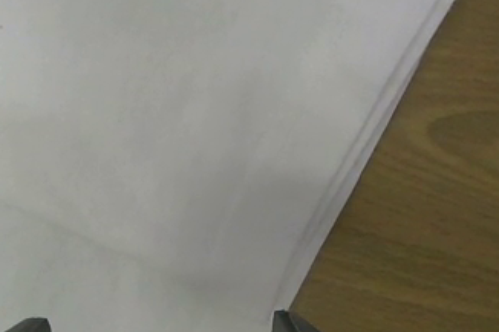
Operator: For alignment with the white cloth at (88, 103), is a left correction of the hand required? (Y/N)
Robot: Y
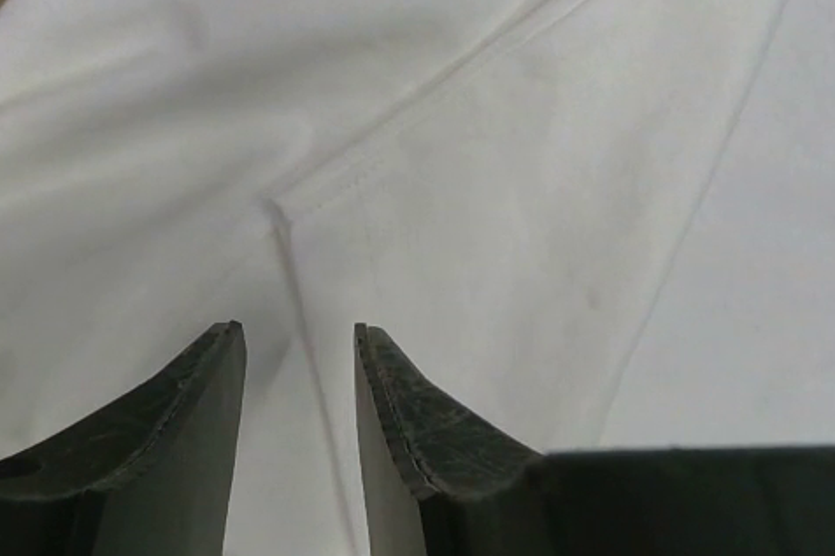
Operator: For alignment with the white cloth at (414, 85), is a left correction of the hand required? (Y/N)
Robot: N
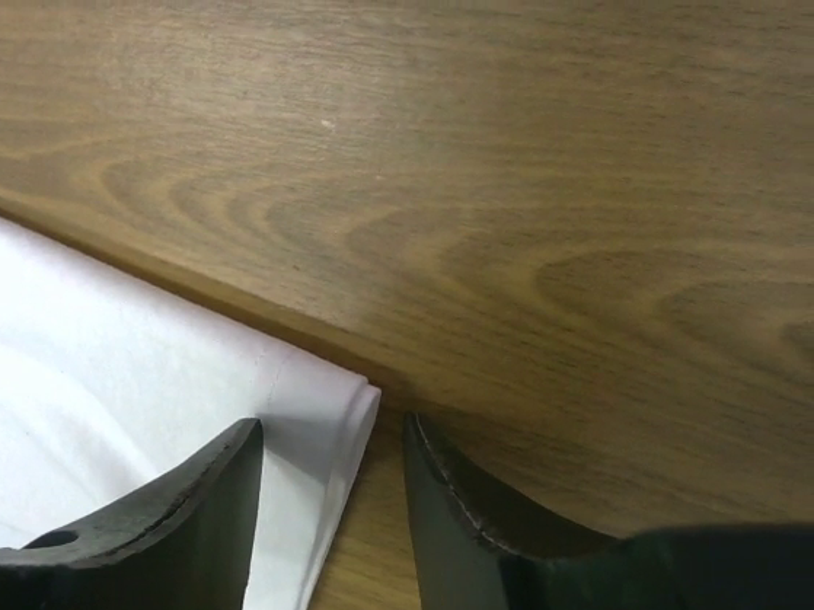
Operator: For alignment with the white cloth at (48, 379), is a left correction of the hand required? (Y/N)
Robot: Y
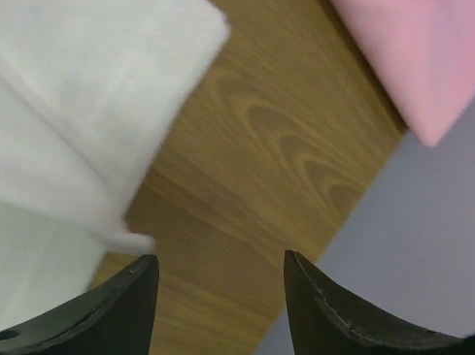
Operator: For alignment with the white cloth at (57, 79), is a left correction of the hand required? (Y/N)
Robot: Y
